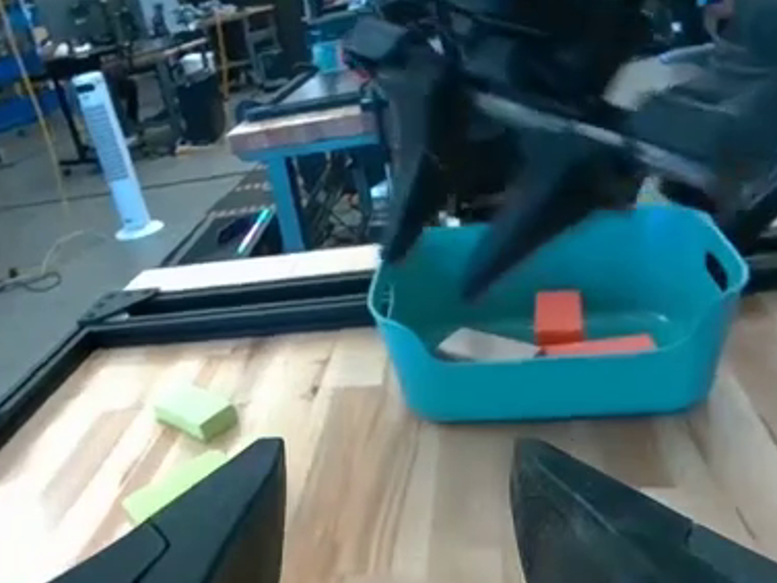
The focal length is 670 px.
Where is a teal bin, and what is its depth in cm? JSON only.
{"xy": [654, 266], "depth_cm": 44.7}
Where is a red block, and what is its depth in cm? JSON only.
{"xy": [557, 320], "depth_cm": 43.3}
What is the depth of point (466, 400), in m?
0.388
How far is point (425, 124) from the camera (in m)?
0.282
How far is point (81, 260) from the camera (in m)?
3.653
